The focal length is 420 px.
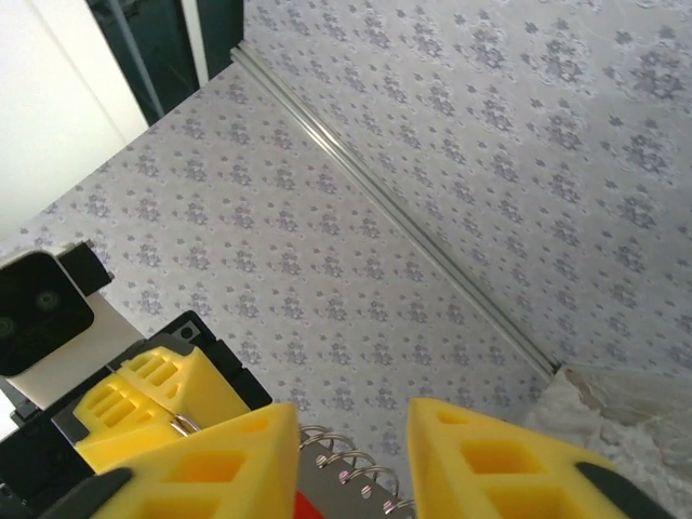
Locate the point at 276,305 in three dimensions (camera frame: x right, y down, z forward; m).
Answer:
(-0.139, 0.089, 0.824)

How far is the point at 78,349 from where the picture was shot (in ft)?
0.619

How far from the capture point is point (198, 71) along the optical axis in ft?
9.455

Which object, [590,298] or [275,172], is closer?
[590,298]

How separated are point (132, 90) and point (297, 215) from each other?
7.926 feet

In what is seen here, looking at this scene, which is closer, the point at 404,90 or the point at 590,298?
the point at 404,90

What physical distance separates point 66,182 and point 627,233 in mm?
3031

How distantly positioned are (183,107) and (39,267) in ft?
2.479

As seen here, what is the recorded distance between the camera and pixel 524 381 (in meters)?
0.922

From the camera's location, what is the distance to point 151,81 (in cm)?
289.8

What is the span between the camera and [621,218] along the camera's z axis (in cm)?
51.9

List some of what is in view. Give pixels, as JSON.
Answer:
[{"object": "red keys", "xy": [307, 508]}]

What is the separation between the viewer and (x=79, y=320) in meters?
0.188

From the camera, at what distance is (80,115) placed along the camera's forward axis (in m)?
2.308

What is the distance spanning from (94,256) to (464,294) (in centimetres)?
81.2

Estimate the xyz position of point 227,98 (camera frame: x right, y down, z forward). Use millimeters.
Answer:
(-245, -330, 860)

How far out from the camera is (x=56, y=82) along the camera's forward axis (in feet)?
6.624

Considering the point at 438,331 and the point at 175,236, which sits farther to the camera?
the point at 438,331
